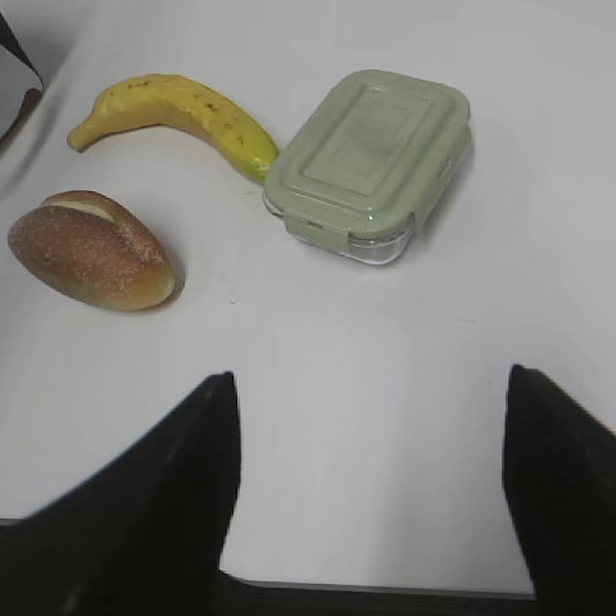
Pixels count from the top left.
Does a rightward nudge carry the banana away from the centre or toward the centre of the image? toward the centre
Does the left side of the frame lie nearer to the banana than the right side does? yes
